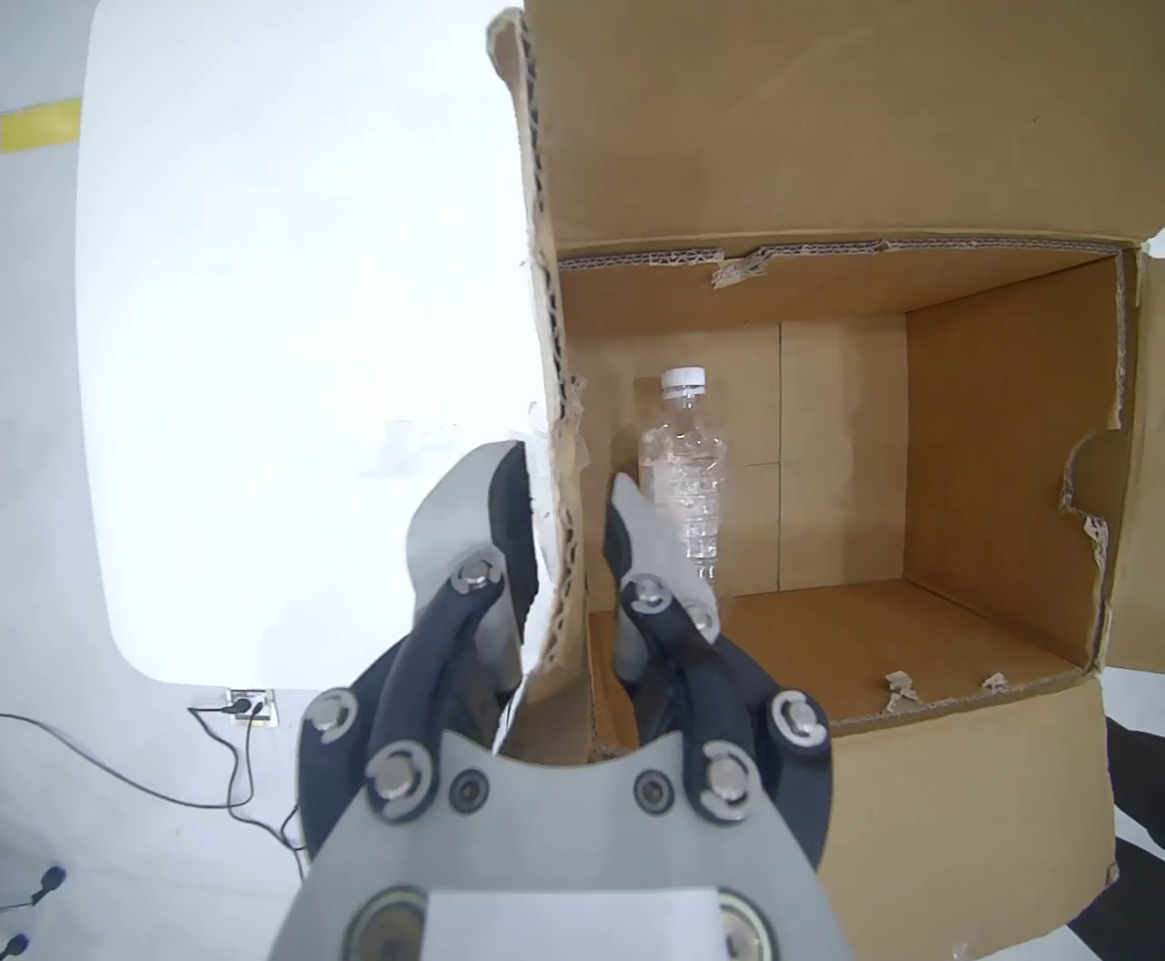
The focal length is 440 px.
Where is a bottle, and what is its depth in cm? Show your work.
Pixel: (685, 474)
Edges: (639, 472), (723, 478)
Size in pixels = √((723 − 639)² + (478 − 472)²) = 84 px
Actual size ≈ 6.3 cm
Distance from the camera = focal length × actual size ÷ size in pixels = 440 × 6.3 ÷ 84 = 33.0 cm
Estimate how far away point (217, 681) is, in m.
0.358
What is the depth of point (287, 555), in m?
0.345
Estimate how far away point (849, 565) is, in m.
0.366
